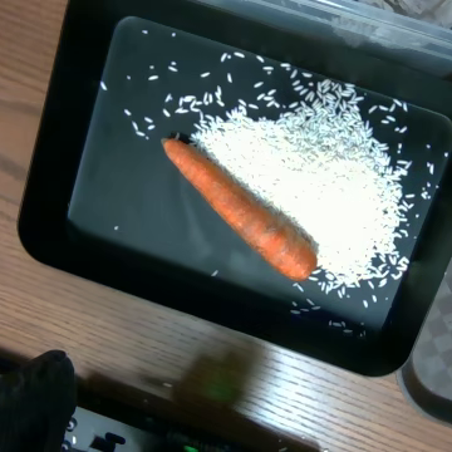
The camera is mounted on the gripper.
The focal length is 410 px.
**Question:** How far is the orange carrot near (237, 224) to the black tray near (129, 151) in centimetres?
**Answer:** ~9.8 centimeters.

**Question:** Please work out how wide the orange carrot is. Report lengths in centimetres.
**Answer:** ~2.7 centimeters.

**Question:** What would a ruler say the orange carrot is, lengthwise in centimetres?
**Answer:** ~13.4 centimeters.

**Question:** Looking at this photo, what's the depth of the black tray in centimetres?
**Answer:** ~29.3 centimeters.

